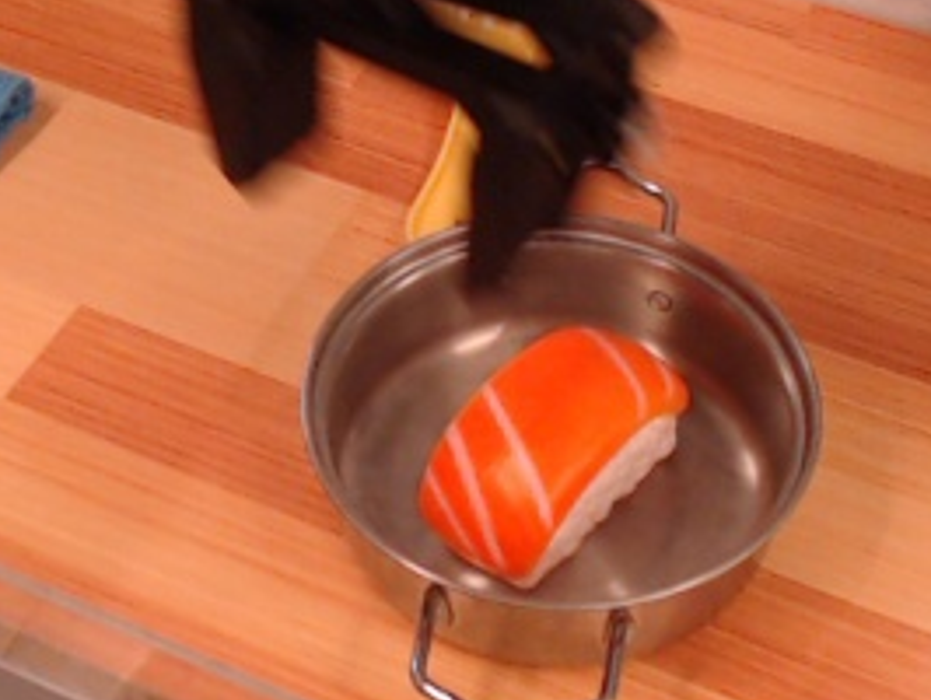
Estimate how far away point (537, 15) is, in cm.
36.1
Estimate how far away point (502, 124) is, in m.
0.367
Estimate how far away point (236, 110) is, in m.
0.411
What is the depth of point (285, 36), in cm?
41.7
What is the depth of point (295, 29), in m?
0.401
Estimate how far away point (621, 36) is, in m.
0.357
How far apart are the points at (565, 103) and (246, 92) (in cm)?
7.3
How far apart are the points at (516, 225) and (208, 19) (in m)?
0.071
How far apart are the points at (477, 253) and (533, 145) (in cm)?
3.3
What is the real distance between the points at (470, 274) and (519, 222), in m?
0.022
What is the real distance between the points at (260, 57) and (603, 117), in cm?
7.6
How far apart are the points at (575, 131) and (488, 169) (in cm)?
1.7
